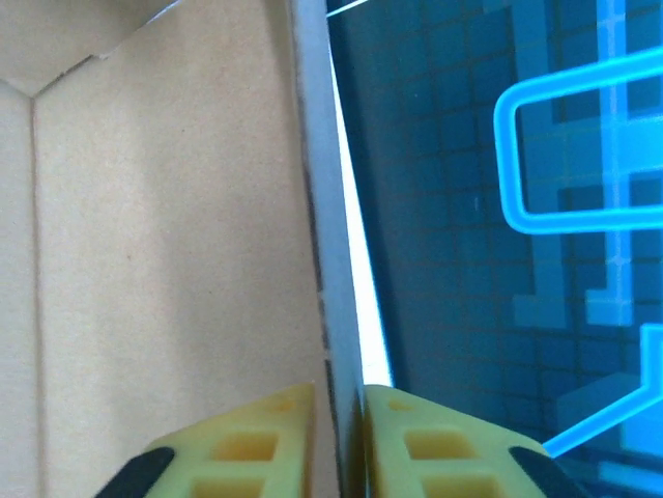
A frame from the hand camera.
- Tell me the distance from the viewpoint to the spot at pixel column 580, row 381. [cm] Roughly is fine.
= 39
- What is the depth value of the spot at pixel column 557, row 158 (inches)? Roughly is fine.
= 14
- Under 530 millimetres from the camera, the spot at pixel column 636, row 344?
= yes
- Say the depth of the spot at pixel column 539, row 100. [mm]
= 338
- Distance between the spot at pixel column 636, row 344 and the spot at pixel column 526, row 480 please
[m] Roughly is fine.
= 0.39
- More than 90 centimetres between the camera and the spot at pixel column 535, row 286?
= no
